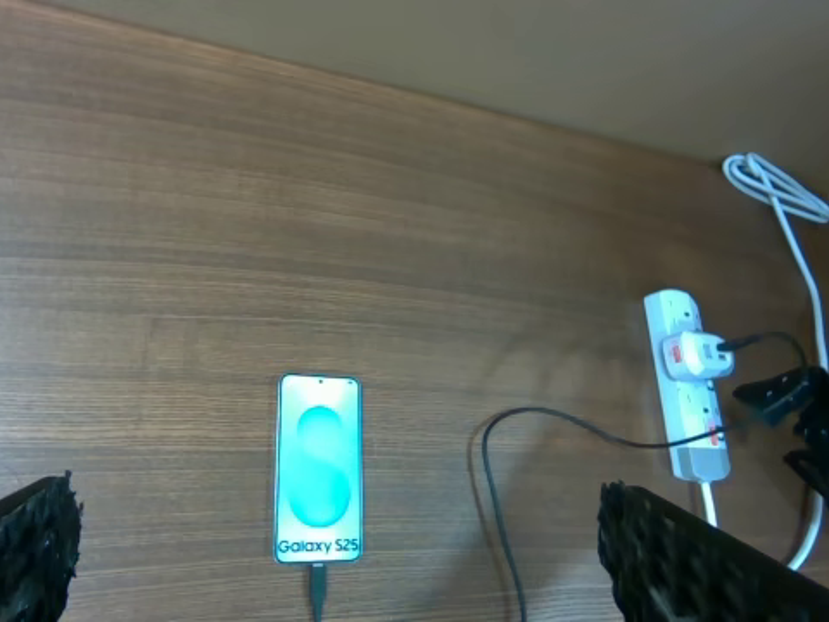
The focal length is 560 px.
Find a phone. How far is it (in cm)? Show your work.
Location: (320, 412)
Edges: (318, 375), (318, 562)
Size in pixels = 562 − 375 = 187 px
True size ≈ 14.5 cm
Depth = focal length × true size ÷ size in pixels = 560 × 14.5 ÷ 187 = 43.4 cm
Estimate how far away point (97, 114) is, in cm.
48.6
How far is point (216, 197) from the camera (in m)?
0.501
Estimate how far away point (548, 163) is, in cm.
66.0
